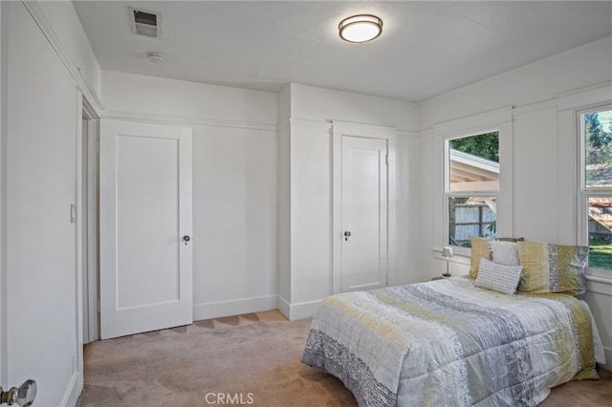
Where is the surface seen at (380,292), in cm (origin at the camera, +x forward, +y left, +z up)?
(267, -60, -73)

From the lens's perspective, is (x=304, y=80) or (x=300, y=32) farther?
(x=304, y=80)

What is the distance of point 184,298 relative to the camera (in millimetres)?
3488

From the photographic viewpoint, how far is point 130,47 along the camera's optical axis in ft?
9.13

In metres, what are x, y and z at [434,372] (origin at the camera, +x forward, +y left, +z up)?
(1.81, -0.71, -0.94)

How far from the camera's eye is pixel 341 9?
7.23 ft

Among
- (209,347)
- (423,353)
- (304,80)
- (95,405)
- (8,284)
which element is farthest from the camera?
(304,80)

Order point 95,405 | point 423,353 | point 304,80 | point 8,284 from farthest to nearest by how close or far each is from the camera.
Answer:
point 304,80
point 95,405
point 423,353
point 8,284

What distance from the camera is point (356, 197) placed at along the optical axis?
13.3 ft

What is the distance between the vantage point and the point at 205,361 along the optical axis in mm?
2729

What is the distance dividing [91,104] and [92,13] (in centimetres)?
78

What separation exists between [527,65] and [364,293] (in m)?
2.69

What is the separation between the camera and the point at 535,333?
224cm

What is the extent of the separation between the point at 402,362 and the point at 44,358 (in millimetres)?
1839

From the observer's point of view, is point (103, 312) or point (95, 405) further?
point (103, 312)

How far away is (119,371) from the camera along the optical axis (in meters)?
2.58

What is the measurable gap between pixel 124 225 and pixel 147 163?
66cm

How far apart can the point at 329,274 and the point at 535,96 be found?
2.78 meters

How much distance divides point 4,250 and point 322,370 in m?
2.06

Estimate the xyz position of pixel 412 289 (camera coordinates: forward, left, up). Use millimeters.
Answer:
(2770, -904, -733)

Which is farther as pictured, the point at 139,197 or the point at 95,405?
the point at 139,197

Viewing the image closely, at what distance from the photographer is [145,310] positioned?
3.33 meters

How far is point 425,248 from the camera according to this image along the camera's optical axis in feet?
14.3
